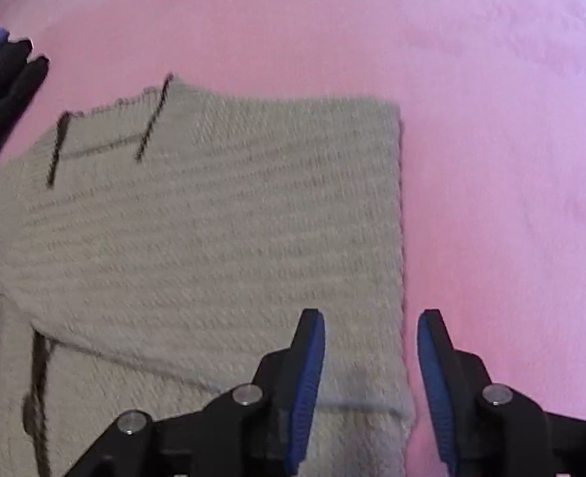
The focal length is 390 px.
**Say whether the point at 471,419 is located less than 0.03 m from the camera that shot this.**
No

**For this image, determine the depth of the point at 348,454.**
Looks like 0.171 m.

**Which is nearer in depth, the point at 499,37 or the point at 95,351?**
The point at 95,351.

